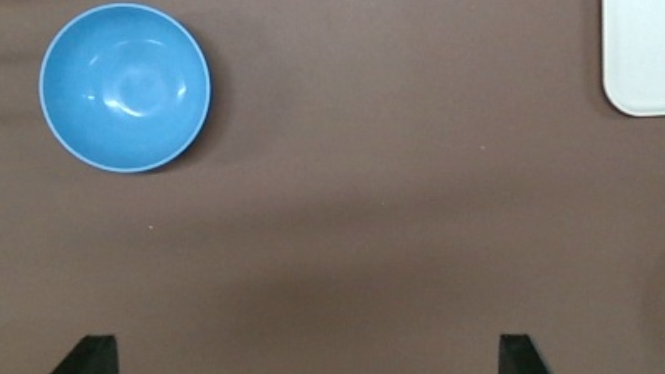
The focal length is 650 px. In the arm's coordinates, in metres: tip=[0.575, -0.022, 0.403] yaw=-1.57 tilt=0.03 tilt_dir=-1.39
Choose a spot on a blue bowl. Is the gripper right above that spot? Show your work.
Blue bowl: at (122, 73)
Going straight down, the gripper lands at: (325, 138)
Gap right in the picture ≈ -0.171 m
Gap up in the picture ≈ 0.062 m
Picture right, in the arm's axes = (cos(yaw), sin(yaw)) = (cos(-1.57), sin(-1.57)) = (0.001, -1.000)
Picture up, in the arm's axes = (-sin(yaw), cos(yaw)) = (1.000, 0.001)
Move = gap right · picture right + gap up · picture up = -0.171 · (0.001, -1.000) + 0.062 · (1.000, 0.001) = (0.062, 0.171) m
Goal = tip + move = (0.575, -0.022) + (0.062, 0.171) = (0.637, 0.149) m
Length of the move = √(0.062² + 0.171²) = 0.182 m
Lined up (within 0.02 m)? 0.182 ≥ 0.02, so no
